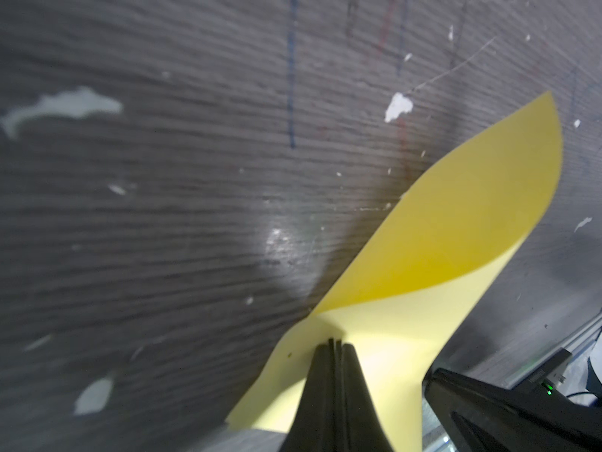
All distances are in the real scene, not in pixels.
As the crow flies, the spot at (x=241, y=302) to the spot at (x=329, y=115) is 0.05 meters.
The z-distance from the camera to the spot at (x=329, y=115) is 0.06 meters.
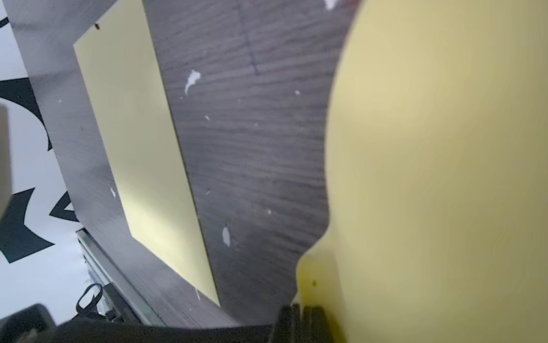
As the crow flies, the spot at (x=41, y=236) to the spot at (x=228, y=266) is 0.59 meters.
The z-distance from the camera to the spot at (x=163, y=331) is 0.11 meters.
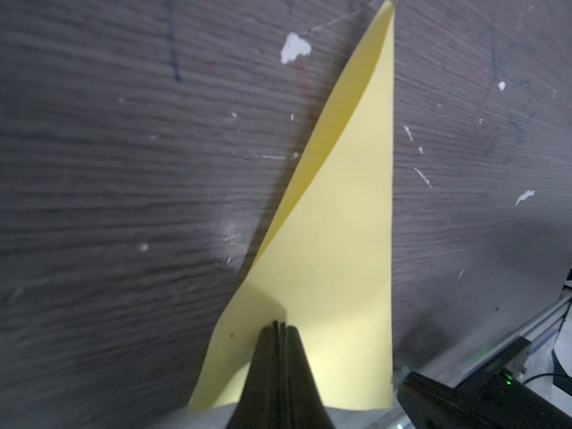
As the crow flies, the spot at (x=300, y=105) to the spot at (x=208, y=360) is 0.08 meters.
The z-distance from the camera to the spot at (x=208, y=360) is 0.08 meters.
